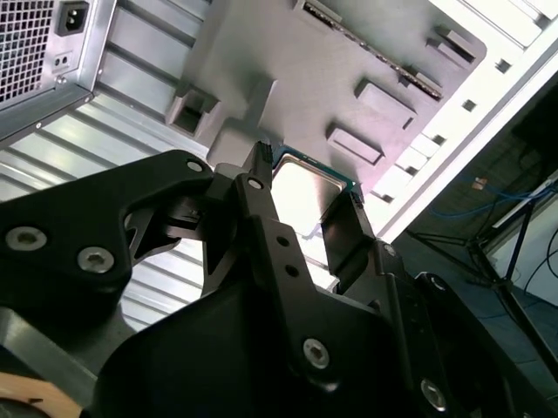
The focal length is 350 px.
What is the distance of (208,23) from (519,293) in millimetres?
1688

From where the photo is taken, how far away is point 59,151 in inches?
14.50

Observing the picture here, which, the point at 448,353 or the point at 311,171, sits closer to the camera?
the point at 448,353

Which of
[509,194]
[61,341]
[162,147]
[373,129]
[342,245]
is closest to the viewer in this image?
[61,341]

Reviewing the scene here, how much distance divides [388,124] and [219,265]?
10.65 inches

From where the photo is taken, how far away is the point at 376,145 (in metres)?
0.34

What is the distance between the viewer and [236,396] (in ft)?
0.19

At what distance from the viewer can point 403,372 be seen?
69 millimetres

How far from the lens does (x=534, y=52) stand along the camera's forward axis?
0.954ft

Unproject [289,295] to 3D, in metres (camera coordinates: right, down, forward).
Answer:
(0.002, 0.019, 0.072)

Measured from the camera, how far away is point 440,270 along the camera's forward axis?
4.972 ft

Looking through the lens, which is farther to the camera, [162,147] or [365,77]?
[162,147]

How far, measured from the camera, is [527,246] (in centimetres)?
126.6

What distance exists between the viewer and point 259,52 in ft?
0.98

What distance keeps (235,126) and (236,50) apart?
0.14m

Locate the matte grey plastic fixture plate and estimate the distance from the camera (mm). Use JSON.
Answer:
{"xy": [288, 62], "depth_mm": 300}

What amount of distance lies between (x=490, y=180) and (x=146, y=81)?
133.5cm

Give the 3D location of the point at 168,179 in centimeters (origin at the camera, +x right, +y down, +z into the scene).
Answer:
(-3.1, -0.8, 9.6)
